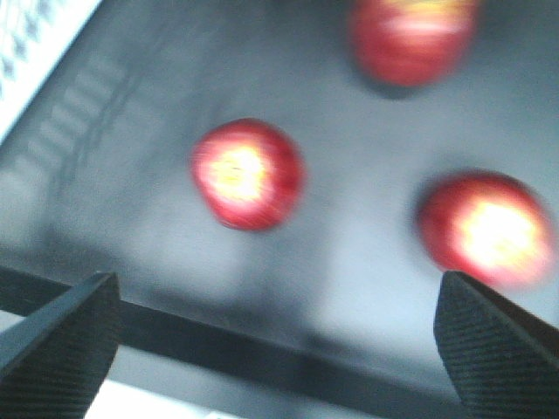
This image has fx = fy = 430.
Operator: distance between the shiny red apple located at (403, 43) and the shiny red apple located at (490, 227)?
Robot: Approx. 4.7 inches
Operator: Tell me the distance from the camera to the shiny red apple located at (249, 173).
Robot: Approx. 9.6 inches
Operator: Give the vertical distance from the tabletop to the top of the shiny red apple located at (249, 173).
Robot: Approx. 2.8 inches
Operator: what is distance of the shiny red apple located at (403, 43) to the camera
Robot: Approx. 10.4 inches
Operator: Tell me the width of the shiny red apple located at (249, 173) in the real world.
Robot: Approx. 2.4 inches
